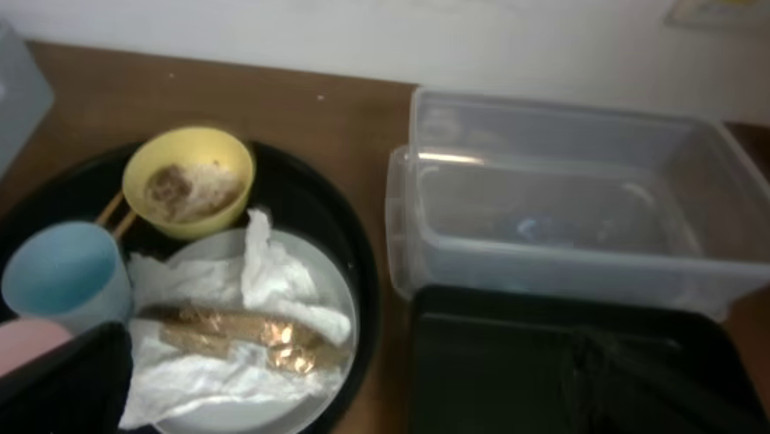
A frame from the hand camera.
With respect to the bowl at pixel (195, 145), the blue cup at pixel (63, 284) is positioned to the left in the frame.
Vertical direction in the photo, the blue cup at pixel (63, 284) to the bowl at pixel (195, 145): up.
